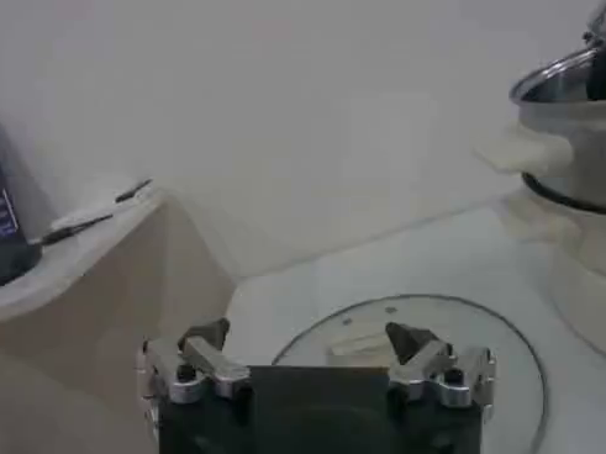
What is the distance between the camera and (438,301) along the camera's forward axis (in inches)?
19.25

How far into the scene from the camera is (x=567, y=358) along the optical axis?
359 mm

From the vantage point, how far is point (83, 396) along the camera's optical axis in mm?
900

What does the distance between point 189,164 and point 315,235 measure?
0.818 feet

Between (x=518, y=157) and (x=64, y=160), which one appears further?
(x=64, y=160)

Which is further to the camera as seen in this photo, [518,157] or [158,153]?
[158,153]

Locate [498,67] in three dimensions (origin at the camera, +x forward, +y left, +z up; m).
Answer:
(0.601, -0.284, 0.233)

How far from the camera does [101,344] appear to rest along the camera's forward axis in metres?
0.842

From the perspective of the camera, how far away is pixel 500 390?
13.95 inches

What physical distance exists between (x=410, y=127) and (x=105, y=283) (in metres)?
0.633

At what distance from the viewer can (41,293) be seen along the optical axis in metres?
0.400

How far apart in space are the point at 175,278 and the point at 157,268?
1.56 inches

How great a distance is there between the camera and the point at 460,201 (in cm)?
68.0

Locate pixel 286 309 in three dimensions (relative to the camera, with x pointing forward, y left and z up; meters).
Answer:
(0.612, 0.025, -0.123)

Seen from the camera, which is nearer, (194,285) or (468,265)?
(468,265)

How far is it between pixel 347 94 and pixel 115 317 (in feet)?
2.048

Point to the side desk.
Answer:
(45, 267)

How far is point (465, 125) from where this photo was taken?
0.635 m
